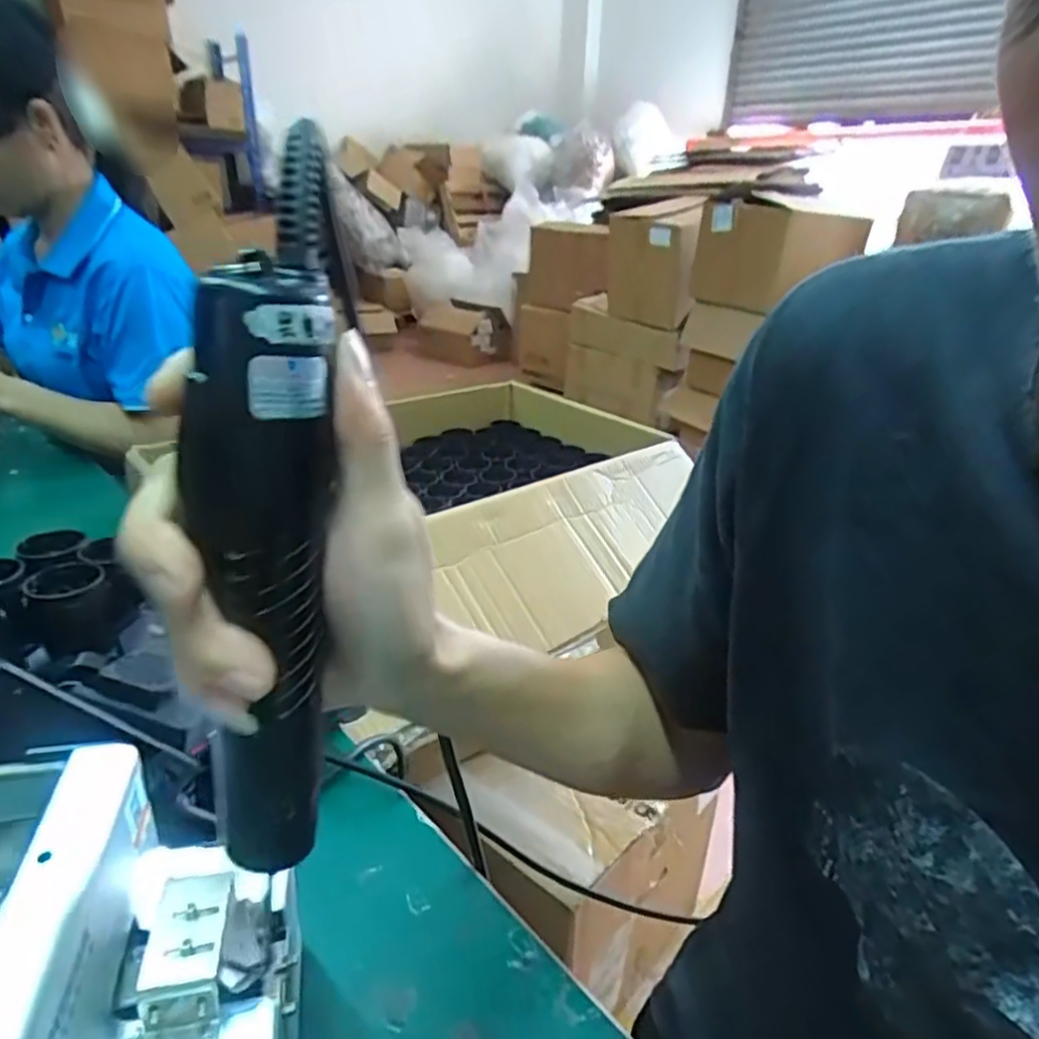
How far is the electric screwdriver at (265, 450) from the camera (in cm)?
20.9
